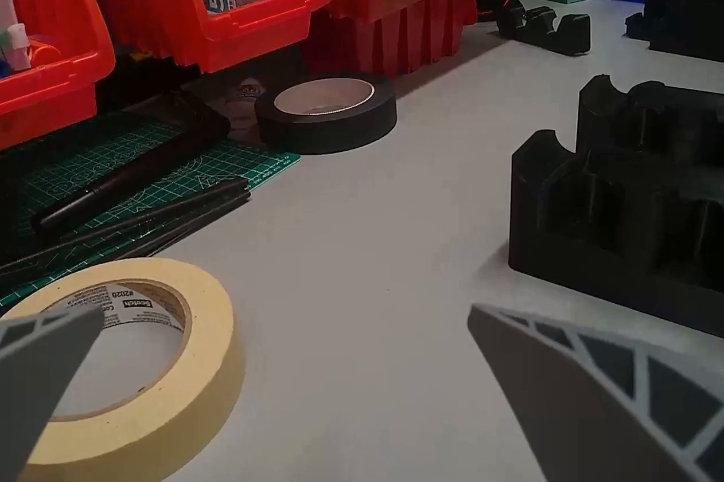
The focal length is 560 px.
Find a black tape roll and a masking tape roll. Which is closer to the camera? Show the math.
Black tape roll: pixel (343, 111), depth ≈ 40.0 cm
Masking tape roll: pixel (103, 455), depth ≈ 17.3 cm
Comparison: 17.3 < 40.0
Closer: masking tape roll
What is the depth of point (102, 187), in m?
0.375
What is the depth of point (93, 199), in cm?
36.8
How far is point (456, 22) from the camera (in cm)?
53.4
